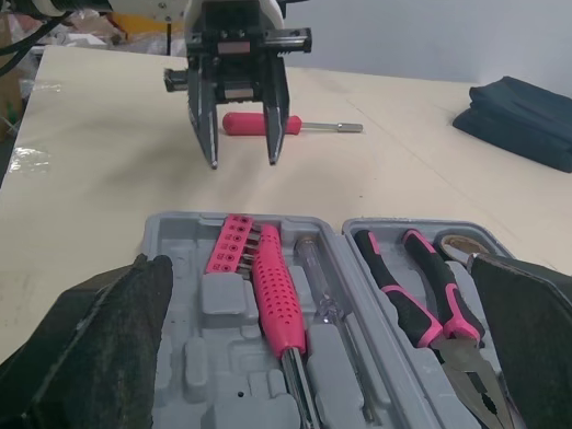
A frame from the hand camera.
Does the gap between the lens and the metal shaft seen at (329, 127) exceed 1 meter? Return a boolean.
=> False
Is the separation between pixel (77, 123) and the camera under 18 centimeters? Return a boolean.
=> False
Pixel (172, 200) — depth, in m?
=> 0.323 meters.
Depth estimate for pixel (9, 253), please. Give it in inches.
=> 9.8 inches.
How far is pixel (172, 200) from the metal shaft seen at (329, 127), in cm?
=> 25.3 centimeters.
